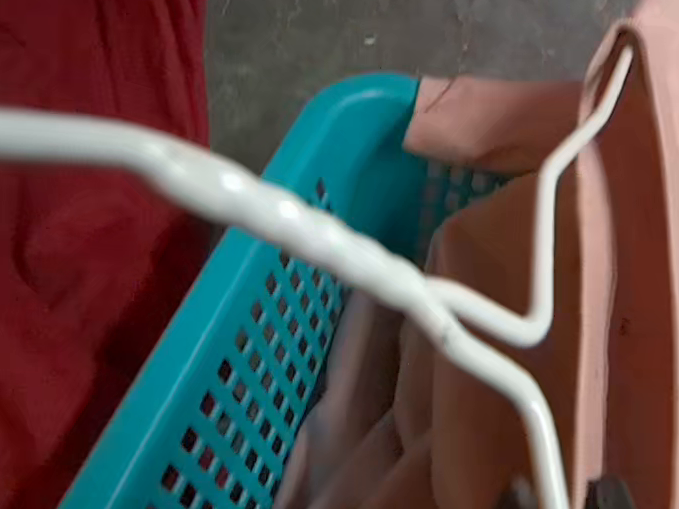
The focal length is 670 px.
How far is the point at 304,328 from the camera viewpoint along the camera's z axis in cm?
29.3

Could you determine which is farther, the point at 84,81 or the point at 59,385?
the point at 84,81

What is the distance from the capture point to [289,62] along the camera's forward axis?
455 millimetres

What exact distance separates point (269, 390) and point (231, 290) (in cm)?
4.7

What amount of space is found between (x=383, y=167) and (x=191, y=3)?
14.7cm

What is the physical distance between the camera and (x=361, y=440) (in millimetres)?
284

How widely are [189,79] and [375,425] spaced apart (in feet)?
0.645

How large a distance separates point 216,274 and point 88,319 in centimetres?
9.6

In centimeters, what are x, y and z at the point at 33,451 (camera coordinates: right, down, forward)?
(-9.0, 5.6, 27.4)

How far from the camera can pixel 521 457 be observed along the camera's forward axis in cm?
16.6

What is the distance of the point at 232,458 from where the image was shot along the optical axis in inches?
10.37

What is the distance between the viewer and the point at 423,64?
453 millimetres

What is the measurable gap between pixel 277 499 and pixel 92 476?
87 millimetres

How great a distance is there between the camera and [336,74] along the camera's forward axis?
448 millimetres

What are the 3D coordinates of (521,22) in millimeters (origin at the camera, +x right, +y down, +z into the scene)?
(131, -160, 474)

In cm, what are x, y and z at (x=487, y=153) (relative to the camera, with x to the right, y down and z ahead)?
(6.0, -3.8, 27.4)

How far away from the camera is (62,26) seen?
0.395 m

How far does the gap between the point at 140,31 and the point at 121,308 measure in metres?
0.139

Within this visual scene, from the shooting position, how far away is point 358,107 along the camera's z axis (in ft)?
0.955
